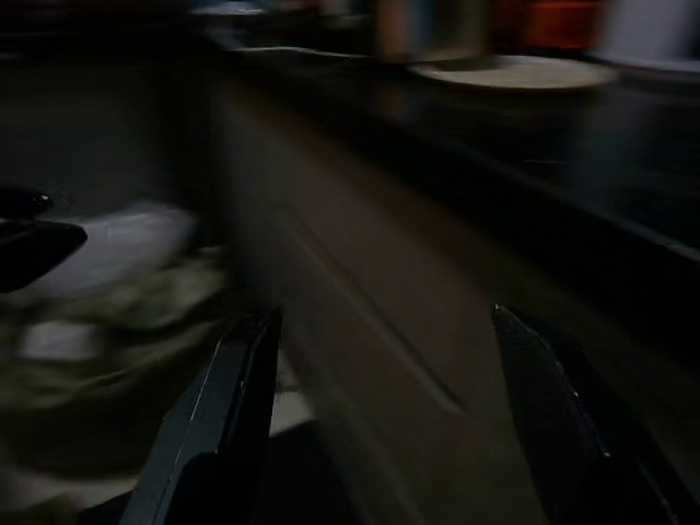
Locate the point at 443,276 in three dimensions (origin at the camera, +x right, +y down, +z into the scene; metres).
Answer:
(0.063, 0.013, 0.299)

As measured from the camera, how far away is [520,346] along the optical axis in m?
0.095

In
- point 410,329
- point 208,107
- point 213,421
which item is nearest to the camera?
point 213,421

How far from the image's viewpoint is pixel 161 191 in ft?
3.271

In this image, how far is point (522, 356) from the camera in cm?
9.3

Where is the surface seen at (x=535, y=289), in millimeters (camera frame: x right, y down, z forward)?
(96, 17, 229)

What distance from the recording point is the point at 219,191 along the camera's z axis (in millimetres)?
795

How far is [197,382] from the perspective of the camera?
0.077 metres

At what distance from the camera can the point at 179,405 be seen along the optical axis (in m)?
0.073

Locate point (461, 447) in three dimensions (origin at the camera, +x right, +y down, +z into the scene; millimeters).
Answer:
(86, 148, 342)

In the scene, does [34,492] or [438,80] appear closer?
[438,80]

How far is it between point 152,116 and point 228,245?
31.6cm

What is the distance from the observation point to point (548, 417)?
8.0cm

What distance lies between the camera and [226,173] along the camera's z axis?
753 millimetres

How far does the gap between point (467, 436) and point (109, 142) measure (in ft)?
2.872

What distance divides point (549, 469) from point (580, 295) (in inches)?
5.70

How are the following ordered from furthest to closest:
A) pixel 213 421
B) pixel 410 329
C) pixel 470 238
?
pixel 410 329, pixel 470 238, pixel 213 421

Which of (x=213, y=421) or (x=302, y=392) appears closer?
(x=213, y=421)

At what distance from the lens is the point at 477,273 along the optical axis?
26.6cm

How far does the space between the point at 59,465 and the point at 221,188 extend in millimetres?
596

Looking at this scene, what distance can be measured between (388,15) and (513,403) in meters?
0.447

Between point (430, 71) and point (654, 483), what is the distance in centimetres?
43.5

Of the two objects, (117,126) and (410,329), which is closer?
(410,329)
